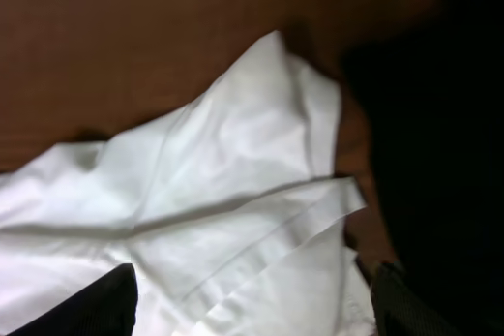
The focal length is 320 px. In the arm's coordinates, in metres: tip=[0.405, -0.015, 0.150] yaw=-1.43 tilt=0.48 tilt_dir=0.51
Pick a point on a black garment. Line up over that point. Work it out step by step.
Black garment: at (458, 85)
Going straight down, the gripper lands at: (288, 221)
Offset right in the image ~ 0.119 m
Offset up in the image ~ 0.099 m
Image right, in the arm's axes = (cos(yaw), sin(yaw)) = (cos(-1.43), sin(-1.43)) = (0.140, -0.990)
Image up, in the arm's axes = (-sin(yaw), cos(yaw)) = (0.990, 0.140)
Move = offset right * image right + offset up * image up = 0.119 * (0.140, -0.990) + 0.099 * (0.990, 0.140) = (0.115, -0.104) m
New position = tip + move = (0.405, -0.015) + (0.115, -0.104) = (0.520, -0.119) m
Distance to move = sqrt(0.115**2 + (-0.104)**2) = 0.155 m
Lined up before the move (within 0.02 m)? 0.155 >= 0.02, so no
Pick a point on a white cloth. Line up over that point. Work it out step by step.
White cloth: at (199, 198)
Going straight down, the gripper lands at: (288, 221)
Offset right in the image ~ -0.074 m
Offset up in the image ~ 0.015 m
Image right, in the arm's axes = (cos(yaw), sin(yaw)) = (cos(-1.43), sin(-1.43)) = (0.140, -0.990)
Image up, in the arm's axes = (-sin(yaw), cos(yaw)) = (0.990, 0.140)
Move = offset right * image right + offset up * image up = -0.074 * (0.140, -0.990) + 0.015 * (0.990, 0.140) = (0.004, 0.075) m
New position = tip + move = (0.405, -0.015) + (0.004, 0.075) = (0.409, 0.060) m
Distance to move = sqrt(0.004**2 + 0.075**2) = 0.075 m
Lined up before the move (within 0.02 m)? 0.075 >= 0.02, so no
